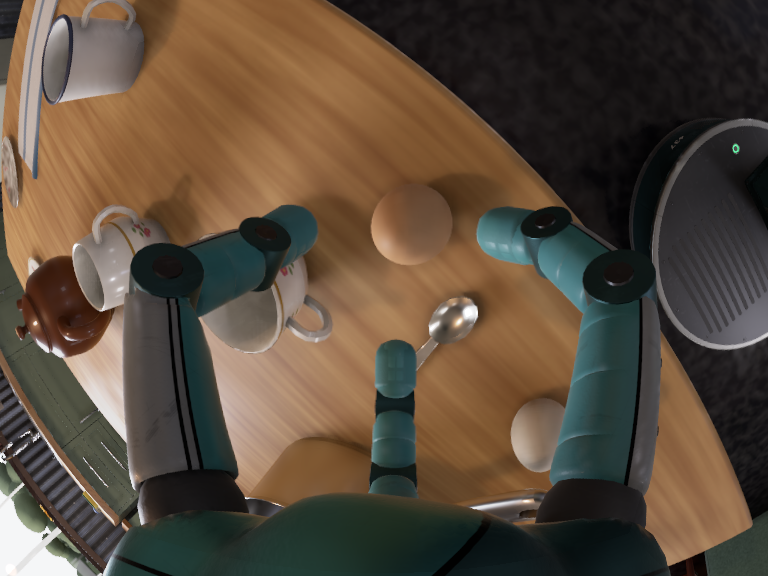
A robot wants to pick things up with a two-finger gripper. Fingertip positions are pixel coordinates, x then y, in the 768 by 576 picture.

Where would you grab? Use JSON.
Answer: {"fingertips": [[379, 174], [455, 265]]}

